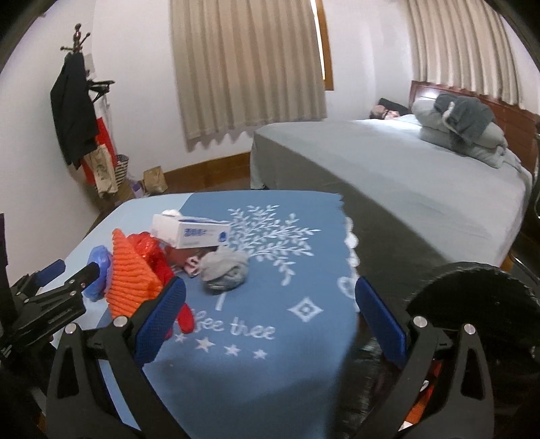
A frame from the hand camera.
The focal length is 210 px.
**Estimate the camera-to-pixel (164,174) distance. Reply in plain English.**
Looks like 6.3 ft.

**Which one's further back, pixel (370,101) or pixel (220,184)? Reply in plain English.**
Pixel (370,101) is the farther one.

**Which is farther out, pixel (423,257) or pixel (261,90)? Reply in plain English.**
Farther: pixel (261,90)

